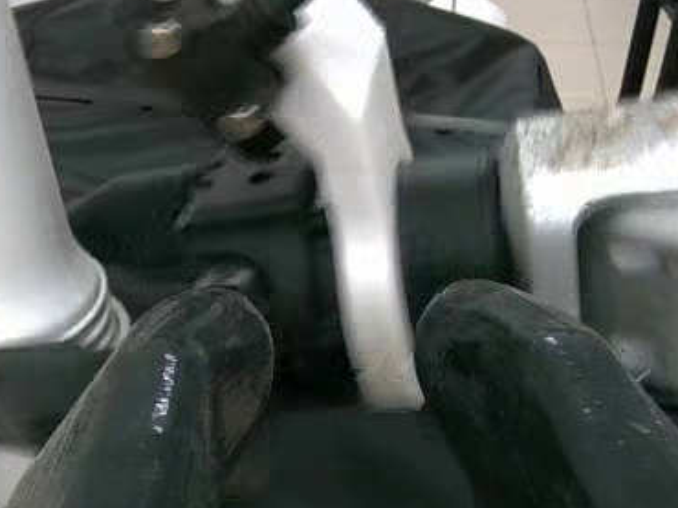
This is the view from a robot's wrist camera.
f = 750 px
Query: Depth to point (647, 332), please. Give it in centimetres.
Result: 14.5 centimetres.
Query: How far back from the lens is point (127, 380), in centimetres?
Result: 6.9 centimetres.
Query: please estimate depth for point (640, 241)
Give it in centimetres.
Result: 13.9 centimetres.
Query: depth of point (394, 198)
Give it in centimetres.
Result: 15.1 centimetres.
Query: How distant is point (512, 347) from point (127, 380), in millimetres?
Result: 38 millimetres.
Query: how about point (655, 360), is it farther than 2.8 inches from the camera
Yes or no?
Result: Yes.
